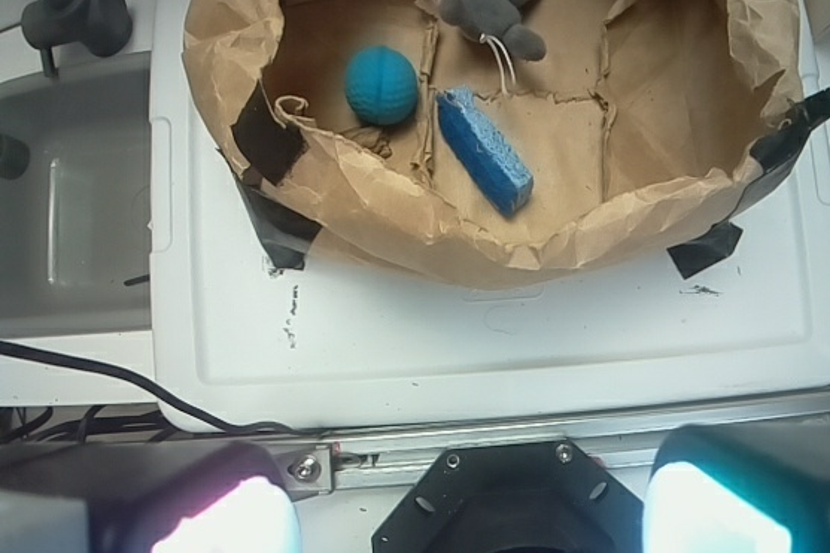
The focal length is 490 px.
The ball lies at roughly 11 inches from the camera.
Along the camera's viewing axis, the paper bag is 11 inches out.
